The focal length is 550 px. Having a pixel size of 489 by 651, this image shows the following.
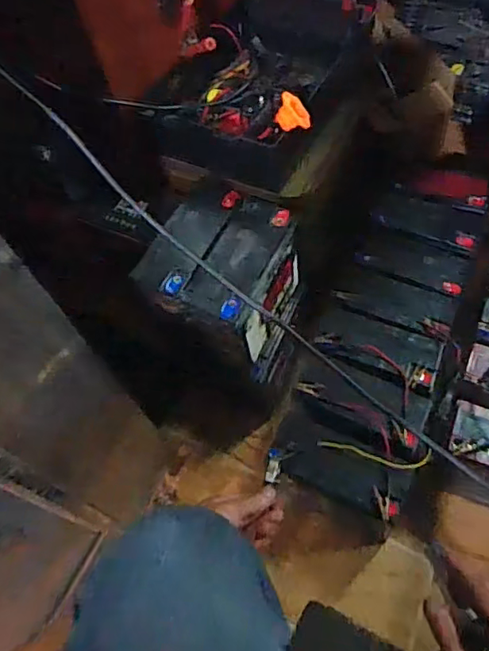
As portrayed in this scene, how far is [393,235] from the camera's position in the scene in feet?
2.888

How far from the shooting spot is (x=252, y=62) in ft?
2.658

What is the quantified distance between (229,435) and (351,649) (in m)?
0.323

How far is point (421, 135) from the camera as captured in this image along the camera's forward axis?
0.893 meters

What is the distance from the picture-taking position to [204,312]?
0.680 meters

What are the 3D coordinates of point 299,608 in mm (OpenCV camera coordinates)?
(84, 373, 807)

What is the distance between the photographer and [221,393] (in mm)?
873

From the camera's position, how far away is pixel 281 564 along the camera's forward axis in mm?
829

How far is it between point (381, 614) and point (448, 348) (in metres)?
0.366

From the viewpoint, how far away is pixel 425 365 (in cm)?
76.0

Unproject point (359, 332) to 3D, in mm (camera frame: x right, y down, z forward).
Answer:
(177, -1, 809)

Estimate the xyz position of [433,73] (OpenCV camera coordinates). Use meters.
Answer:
(0.324, -0.434, 0.848)

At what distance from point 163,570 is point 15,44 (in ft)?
2.061

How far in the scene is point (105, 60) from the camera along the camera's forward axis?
65.1 centimetres

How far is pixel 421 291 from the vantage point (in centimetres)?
81.5
